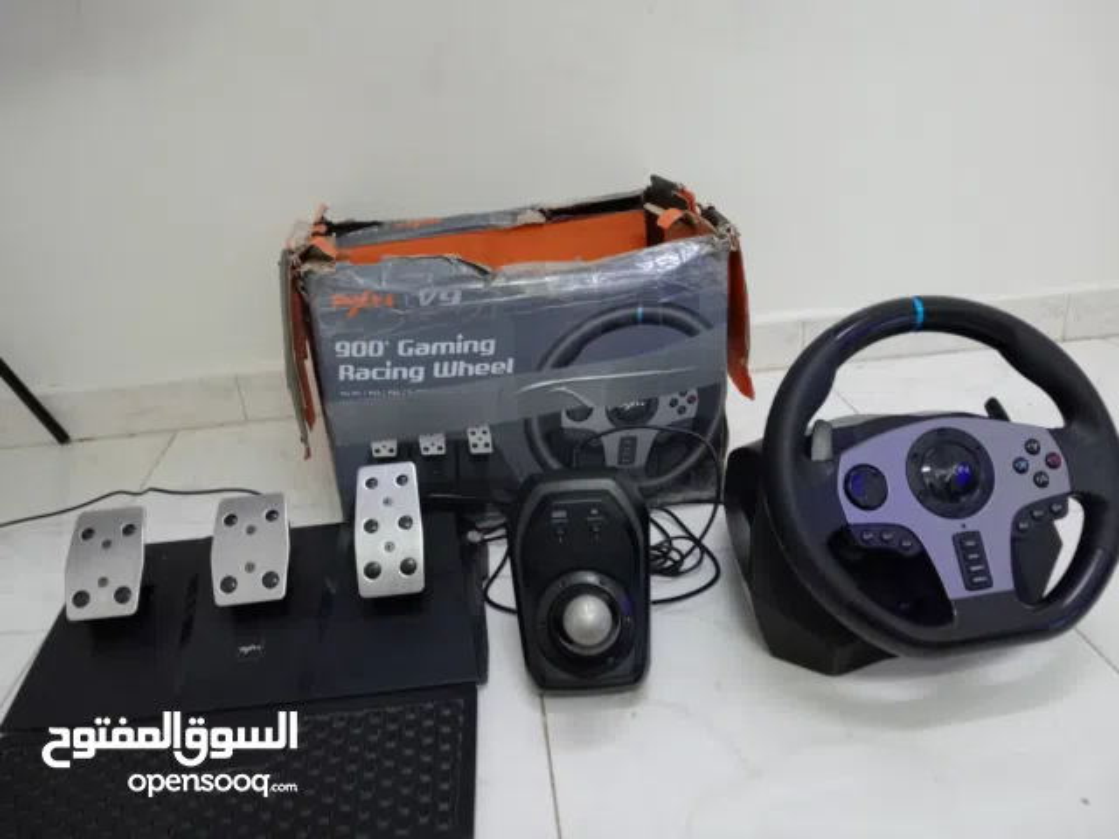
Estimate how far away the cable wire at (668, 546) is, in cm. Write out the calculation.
Edges: (480, 533), (710, 531)
Actual size ≈ 23.5 cm
Size in pixels = √((710 − 480)² + (533 − 531)²) = 230 px
Focal length ≈ 900 px
Depth = focal length × actual size ÷ size in pixels = 900 × 23.5 ÷ 230 = 92.0 cm
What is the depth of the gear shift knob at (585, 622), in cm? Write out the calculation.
Edges: (588, 592), (588, 652)
Actual size ≈ 4.8 cm
Size in pixels = 652 − 592 = 60 px
Depth = focal length × actual size ÷ size in pixels = 900 × 4.8 ÷ 60 = 72.0 cm
